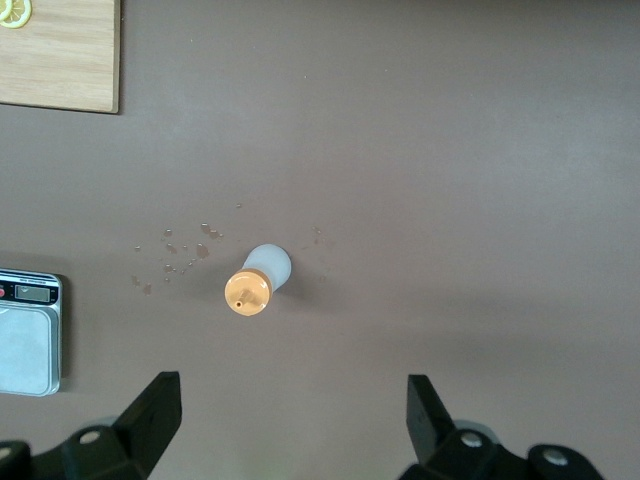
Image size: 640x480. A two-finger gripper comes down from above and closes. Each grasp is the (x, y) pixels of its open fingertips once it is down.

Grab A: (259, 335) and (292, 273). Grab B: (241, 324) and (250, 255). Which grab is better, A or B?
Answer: B

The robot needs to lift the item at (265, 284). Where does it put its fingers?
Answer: [[224, 271], [274, 309]]

